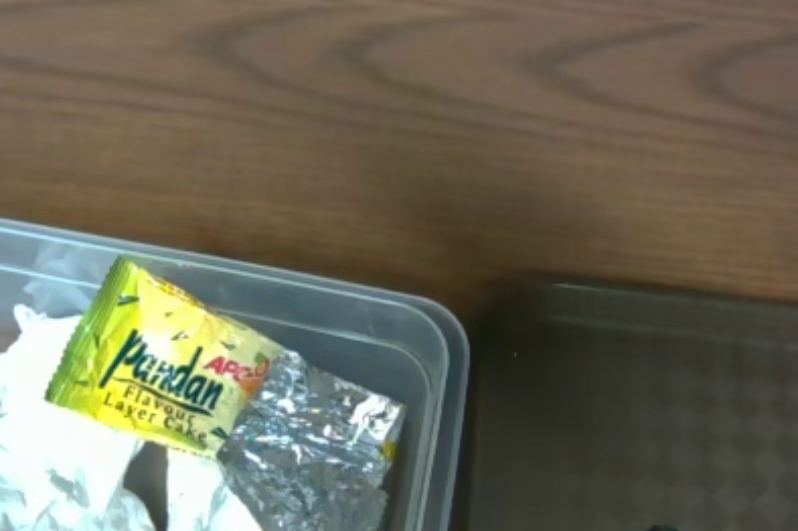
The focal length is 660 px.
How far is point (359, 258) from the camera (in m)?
0.340
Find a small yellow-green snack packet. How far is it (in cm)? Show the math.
Position in the image: (161, 371)
Endpoints: (80, 325), (235, 412)
Span in the image = sqrt((235 - 80)**2 + (412 - 325)**2) = 178 px
True span ~ 6.4 cm
Depth = focal length * true span / span in the image = 660 * 6.4 / 178 = 23.7 cm
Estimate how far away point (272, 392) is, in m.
0.241
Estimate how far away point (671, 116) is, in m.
0.364
